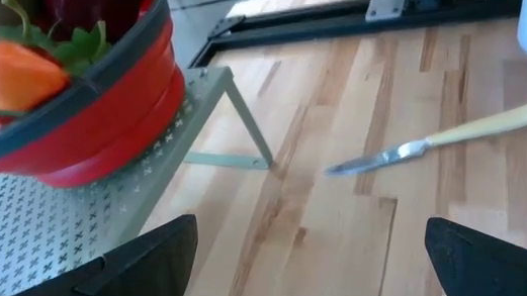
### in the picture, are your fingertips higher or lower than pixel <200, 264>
In the picture, the fingertips appear higher than pixel <200, 264>.

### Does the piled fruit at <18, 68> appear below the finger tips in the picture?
No.

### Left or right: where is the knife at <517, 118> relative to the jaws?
Right, that's it.

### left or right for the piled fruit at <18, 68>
Left, no doubt.

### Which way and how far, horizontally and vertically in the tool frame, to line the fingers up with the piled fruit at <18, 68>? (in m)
Move the gripper 0.129 m left and 0.050 m up.

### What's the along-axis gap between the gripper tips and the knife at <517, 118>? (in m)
0.208 m forward.

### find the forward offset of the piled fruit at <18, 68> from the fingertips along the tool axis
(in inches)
About 2.2 in, forward only.

